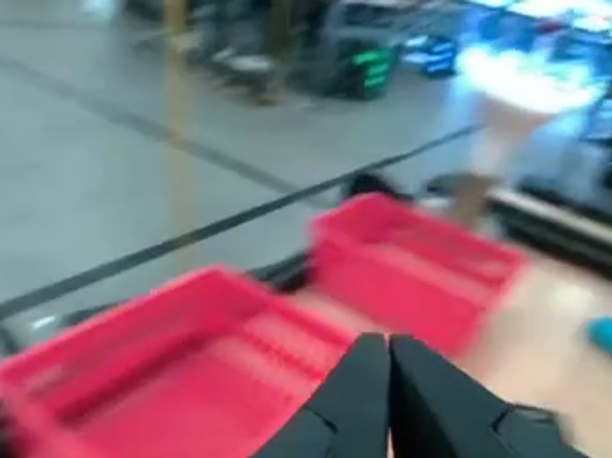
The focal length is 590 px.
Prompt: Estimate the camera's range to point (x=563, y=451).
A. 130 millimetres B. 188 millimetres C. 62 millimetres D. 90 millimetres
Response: C

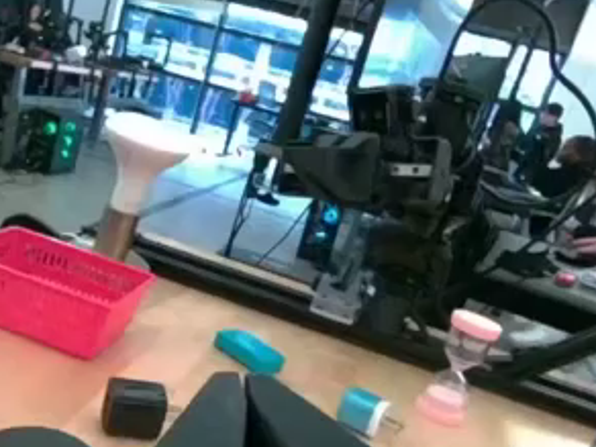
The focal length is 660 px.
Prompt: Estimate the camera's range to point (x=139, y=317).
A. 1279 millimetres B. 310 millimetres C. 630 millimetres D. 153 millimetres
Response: C

